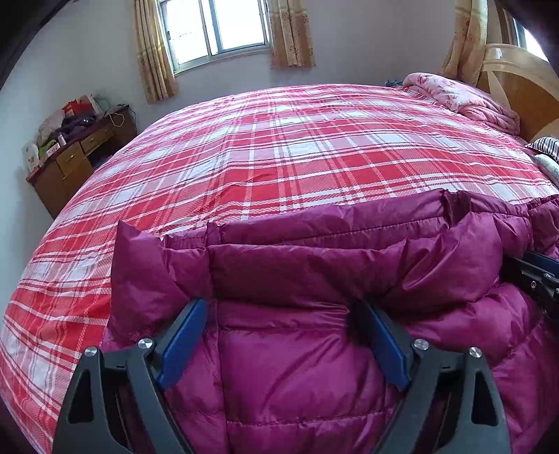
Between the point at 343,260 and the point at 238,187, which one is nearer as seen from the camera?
the point at 343,260

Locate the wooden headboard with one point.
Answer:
(517,80)

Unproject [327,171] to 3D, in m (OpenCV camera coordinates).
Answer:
(0.058, -0.086, 0.257)

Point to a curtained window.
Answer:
(216, 27)

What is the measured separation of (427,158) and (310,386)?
339 millimetres

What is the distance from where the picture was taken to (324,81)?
1526 mm

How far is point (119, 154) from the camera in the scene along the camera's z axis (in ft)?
1.825

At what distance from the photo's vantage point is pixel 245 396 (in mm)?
83

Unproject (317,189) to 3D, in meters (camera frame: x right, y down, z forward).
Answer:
(0.040, -0.056, 0.233)

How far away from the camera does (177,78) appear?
1.425 m

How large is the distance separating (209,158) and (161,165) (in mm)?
122

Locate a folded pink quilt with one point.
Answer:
(461, 97)

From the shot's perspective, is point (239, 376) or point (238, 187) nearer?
point (239, 376)

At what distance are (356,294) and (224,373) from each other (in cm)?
7.9

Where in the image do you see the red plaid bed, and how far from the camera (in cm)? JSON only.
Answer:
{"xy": [280, 157], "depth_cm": 29.6}

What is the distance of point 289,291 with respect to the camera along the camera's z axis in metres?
0.105

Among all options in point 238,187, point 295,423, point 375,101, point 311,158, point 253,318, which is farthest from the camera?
point 375,101

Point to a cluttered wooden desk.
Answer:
[77,157]

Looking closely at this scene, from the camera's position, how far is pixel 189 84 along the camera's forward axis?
1496 millimetres

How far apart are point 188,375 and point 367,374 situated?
85 mm

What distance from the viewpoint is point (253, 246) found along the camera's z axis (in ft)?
0.348

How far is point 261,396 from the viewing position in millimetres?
81
